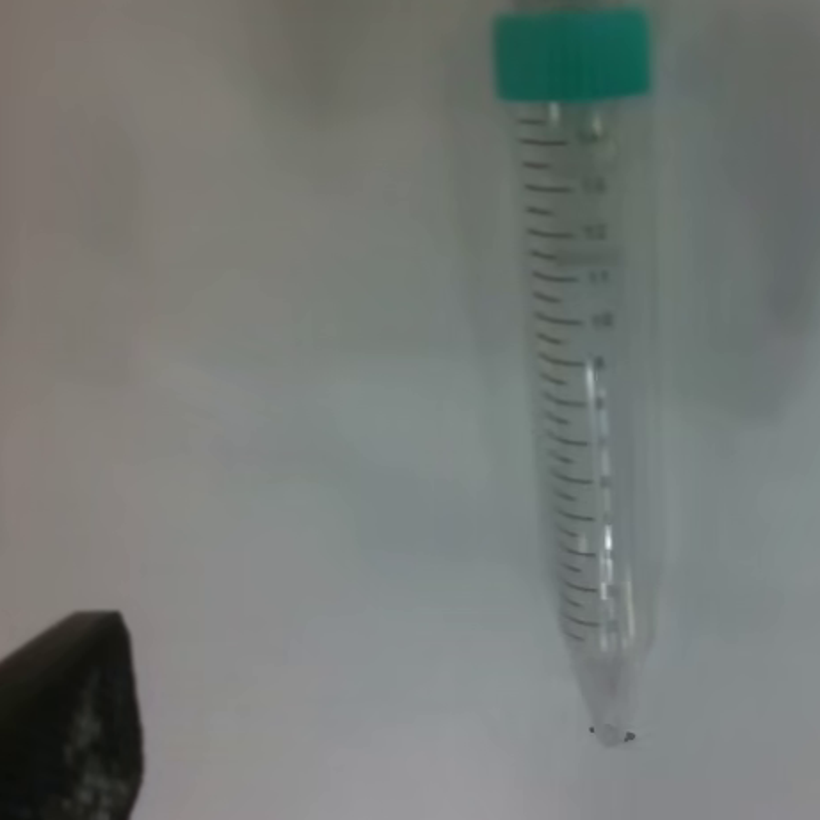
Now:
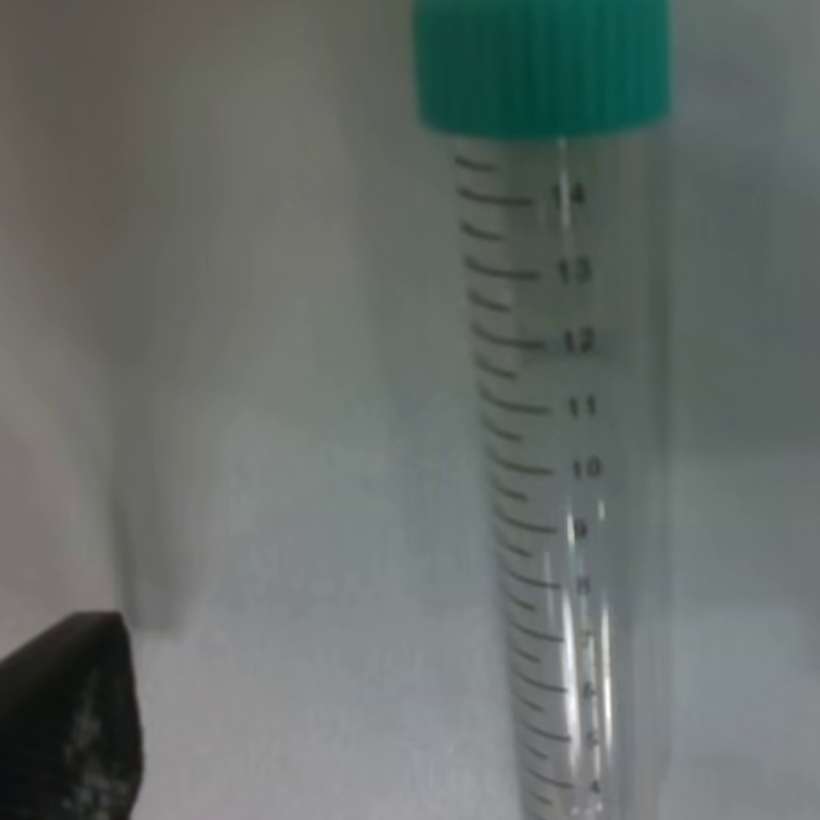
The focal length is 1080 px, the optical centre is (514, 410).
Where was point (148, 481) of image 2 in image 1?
[300, 354]
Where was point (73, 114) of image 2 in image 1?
[269, 97]
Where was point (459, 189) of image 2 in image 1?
[520, 139]
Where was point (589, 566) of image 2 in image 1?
[604, 414]
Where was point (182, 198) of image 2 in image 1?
[336, 152]
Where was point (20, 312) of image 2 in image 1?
[222, 232]
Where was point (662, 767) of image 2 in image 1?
[656, 571]
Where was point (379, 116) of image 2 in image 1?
[469, 97]
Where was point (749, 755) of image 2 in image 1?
[719, 559]
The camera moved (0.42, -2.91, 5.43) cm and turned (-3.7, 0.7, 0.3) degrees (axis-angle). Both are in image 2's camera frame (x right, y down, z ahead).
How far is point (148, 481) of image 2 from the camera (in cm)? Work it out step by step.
Match in image 1: (300, 354)
Lens distortion: small
Without the rotation = (300, 354) rotated by (3.7, -0.7, -0.3) degrees = (285, 285)
Shift in y = 285 - 481 = -196 px
Pixels from centre = 285 - 410 = -125 px
Depth = (focal length · move down - pixels from centre · move ahead) / shift = (1080 · (-2.91) - (-125) · 5.43) / (-196) = (-3142.8 - (-678.75)) / (-196) = -2464.05 / (-196) = 12.6 cm
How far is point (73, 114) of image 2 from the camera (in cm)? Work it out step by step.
Match in image 1: (269, 97)
Lens distortion: small
Without the rotation = (269, 97) rotated by (3.7, -0.7, -0.3) degrees = (248, 20)
Shift in x = 248 - 73 = 175 px
Pixels from centre = 248 - 514 = -266 px
Depth = (focal length · move right - pixels from centre · move ahead) / shift = (1080 · 0.42 - (-266) · 5.43) / 175 = (453.6 - (-1444.38)) / 175 = 1897.98 / 175 = 10.8 cm
